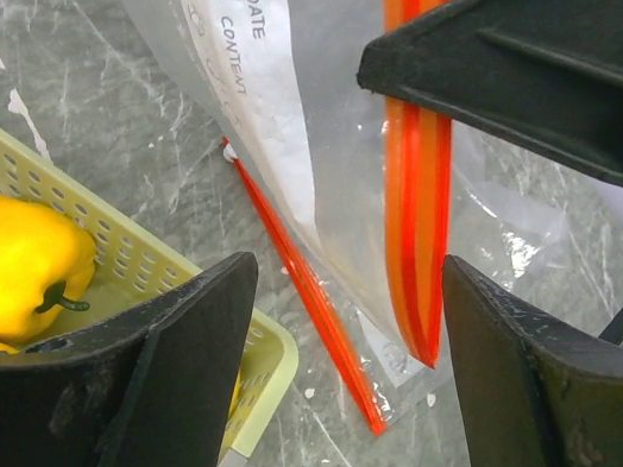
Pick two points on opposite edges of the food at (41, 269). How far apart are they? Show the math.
Actual span ≈ 6.9 cm
Edges: (41, 204), (41, 332)
Apparent span = 332 - 204 = 128 px
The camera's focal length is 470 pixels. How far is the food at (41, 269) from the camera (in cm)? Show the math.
Depth = focal length × actual span / apparent span = 470 × 6.9 / 128 = 25.3 cm
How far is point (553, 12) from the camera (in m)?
0.116
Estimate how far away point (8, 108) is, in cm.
32.6
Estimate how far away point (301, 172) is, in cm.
16.3
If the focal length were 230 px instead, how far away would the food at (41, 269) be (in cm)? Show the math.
Depth = focal length × actual span / apparent span = 230 × 6.9 / 128 = 12.4 cm
